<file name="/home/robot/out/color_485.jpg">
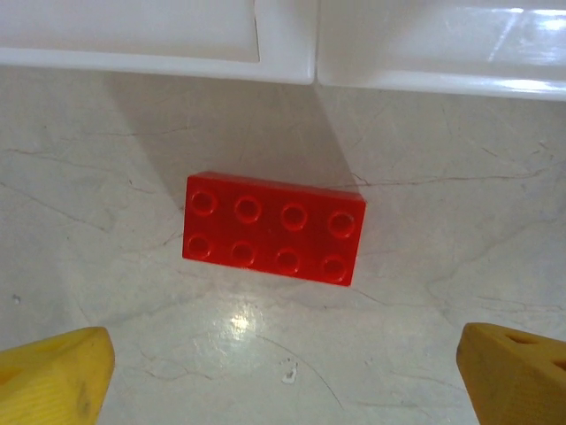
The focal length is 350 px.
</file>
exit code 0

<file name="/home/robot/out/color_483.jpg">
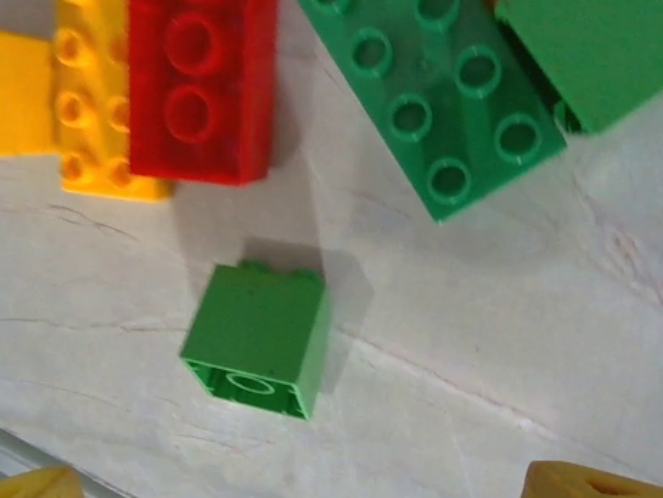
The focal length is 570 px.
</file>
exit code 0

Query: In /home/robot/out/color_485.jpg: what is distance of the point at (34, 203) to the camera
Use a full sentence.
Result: Relative to the camera, the point at (34, 203) sits at a depth of 15.5 centimeters.
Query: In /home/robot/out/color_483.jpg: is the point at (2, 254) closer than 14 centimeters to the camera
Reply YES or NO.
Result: NO
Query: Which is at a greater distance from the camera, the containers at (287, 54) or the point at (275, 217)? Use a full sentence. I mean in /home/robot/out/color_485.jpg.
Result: Of the containers at (287, 54) and the point at (275, 217), the more remote from the camera is the point at (275, 217).
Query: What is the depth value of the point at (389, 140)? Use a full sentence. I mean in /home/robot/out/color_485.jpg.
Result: The distance between the lens and the point at (389, 140) is 13.0 centimeters.
